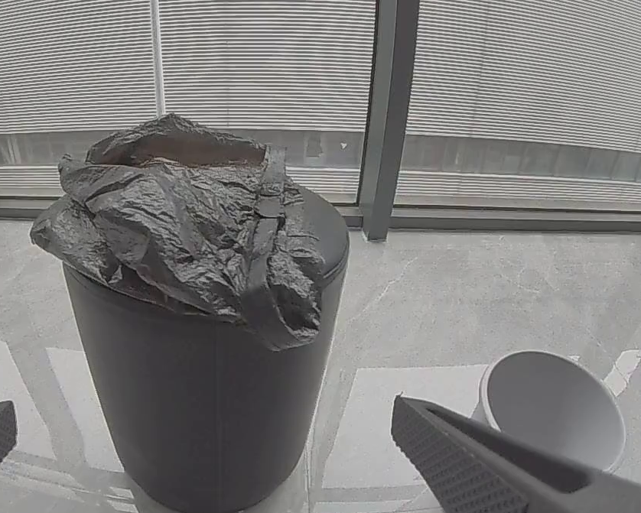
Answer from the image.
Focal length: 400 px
Checking: how far is pixel (x=455, y=98) from my camera right now (inches)? -> 51.4
how far away is pixel (x=47, y=171) from the camera in this shot
(in inches) -> 48.3
Find the depth of pixel (x=356, y=474). (in inches) -> 26.2
depth from camera for pixel (x=373, y=391)
(in inches) -> 32.2
For this image, is pixel (x=35, y=35) less than 79 in away from the camera? -> Yes
Is pixel (x=349, y=120) less than 86 in from the camera? -> Yes
i need the depth for pixel (x=154, y=97)
(in inches) -> 45.2
